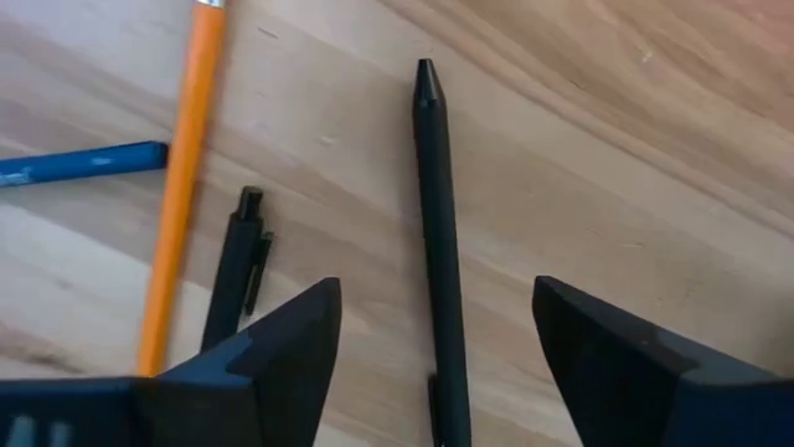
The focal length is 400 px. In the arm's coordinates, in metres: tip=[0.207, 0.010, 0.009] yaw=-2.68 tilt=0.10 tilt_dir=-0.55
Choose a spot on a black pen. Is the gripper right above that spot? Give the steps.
Black pen: at (439, 260)
Going straight down, the gripper lands at: (441, 267)
Error right in the image: about 0.000 m
Error up in the image: about 0.003 m
Image right, in the arm's axes = (cos(yaw), sin(yaw)) = (cos(-2.68), sin(-2.68)) = (-0.895, -0.445)
Image up, in the arm's axes = (-sin(yaw), cos(yaw)) = (0.445, -0.895)
Move = error right * image right + error up * image up = 0.000 * (-0.895, -0.445) + 0.003 * (0.445, -0.895) = (0.001, -0.003) m
New position = tip + move = (0.207, 0.010) + (0.001, -0.003) = (0.208, 0.007) m
Distance to move = sqrt(0.001^2 + (-0.003)^2) = 0.003 m
Lined up (within 0.02 m)? 0.003 < 0.02, so yes
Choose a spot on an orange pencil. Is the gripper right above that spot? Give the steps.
Orange pencil: at (182, 174)
Going straight down, the gripper lands at: (441, 267)
Error right in the image: about -0.077 m
Error up in the image: about 0.029 m
Image right, in the arm's axes = (cos(yaw), sin(yaw)) = (cos(-2.68), sin(-2.68)) = (-0.895, -0.445)
Image up, in the arm's axes = (-sin(yaw), cos(yaw)) = (0.445, -0.895)
Move = error right * image right + error up * image up = -0.077 * (-0.895, -0.445) + 0.029 * (0.445, -0.895) = (0.082, 0.008) m
New position = tip + move = (0.207, 0.010) + (0.082, 0.008) = (0.289, 0.018) m
Distance to move = sqrt(0.082^2 + 0.008^2) = 0.082 m
Lined up (within 0.02 m)? 0.082 >= 0.02, so no
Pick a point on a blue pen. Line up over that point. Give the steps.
Blue pen: at (76, 167)
Going straight down, the gripper lands at: (441, 267)
Error right in the image: about -0.108 m
Error up in the image: about 0.032 m
Image right, in the arm's axes = (cos(yaw), sin(yaw)) = (cos(-2.68), sin(-2.68)) = (-0.895, -0.445)
Image up, in the arm's axes = (-sin(yaw), cos(yaw)) = (0.445, -0.895)
Move = error right * image right + error up * image up = -0.108 * (-0.895, -0.445) + 0.032 * (0.445, -0.895) = (0.111, 0.019) m
New position = tip + move = (0.207, 0.010) + (0.111, 0.019) = (0.318, 0.029) m
Distance to move = sqrt(0.111^2 + 0.019^2) = 0.113 m
Lined up already (within 0.02 m)? 0.113 >= 0.02, so no
